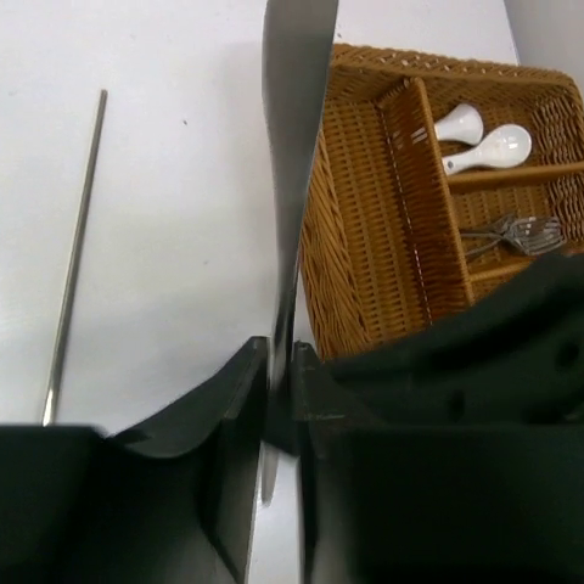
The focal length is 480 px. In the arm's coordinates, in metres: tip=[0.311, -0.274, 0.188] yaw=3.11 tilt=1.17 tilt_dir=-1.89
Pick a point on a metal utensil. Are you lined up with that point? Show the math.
Metal utensil: pixel (299, 27)
Where the gripper would land if it went straight down: (125, 369)
Gap right in the picture ≈ -0.019 m, ignoring height (the point only appears right of the landing spot because of the viewpoint)
Gap up in the picture ≈ 0.077 m
Picture right, in the arm's axes = (cos(yaw), sin(yaw)) = (cos(3.11), sin(3.11)) = (-1.000, 0.032)
Picture up, in the arm's axes = (-sin(yaw), cos(yaw)) = (-0.032, -1.000)
Move = gap right × picture right + gap up × picture up = -0.019 × (-1.000, 0.032) + 0.077 × (-0.032, -1.000) = (0.017, -0.078) m
New position = tip + move = (0.311, -0.274) + (0.017, -0.078) = (0.328, -0.352) m
Distance to move = √(0.017² + (-0.078)²) = 0.080 m
Lined up (within 0.02 m)? 0.080 ≥ 0.02, so no
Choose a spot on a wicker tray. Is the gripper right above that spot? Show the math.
Wicker tray: pixel (386, 270)
Where the gripper would land if it went straight down: (125, 369)
Gap right in the picture ≈ 0.208 m
Gap up in the picture ≈ 0.091 m
Picture right, in the arm's axes = (cos(yaw), sin(yaw)) = (cos(3.11), sin(3.11)) = (-1.000, 0.032)
Picture up, in the arm's axes = (-sin(yaw), cos(yaw)) = (-0.032, -1.000)
Move = gap right × picture right + gap up × picture up = 0.208 × (-1.000, 0.032) + 0.091 × (-0.032, -1.000) = (-0.211, -0.084) m
New position = tip + move = (0.311, -0.274) + (-0.211, -0.084) = (0.100, -0.358) m
Distance to move = √((-0.211)² + (-0.084)²) = 0.227 m
Lined up (within 0.02 m)? 0.227 ≥ 0.02, so no
